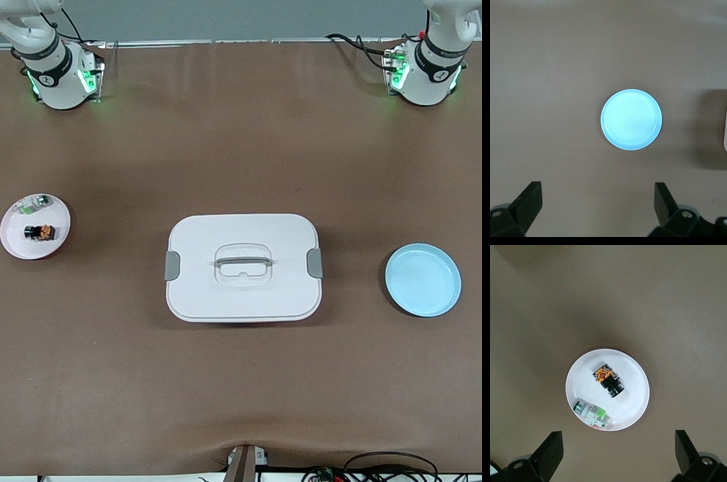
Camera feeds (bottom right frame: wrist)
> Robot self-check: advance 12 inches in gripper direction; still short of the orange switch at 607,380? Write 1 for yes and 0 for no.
0
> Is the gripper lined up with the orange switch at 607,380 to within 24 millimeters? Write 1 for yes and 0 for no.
0
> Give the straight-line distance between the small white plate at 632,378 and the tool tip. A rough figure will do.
The small white plate at 632,378 is 25 centimeters away.
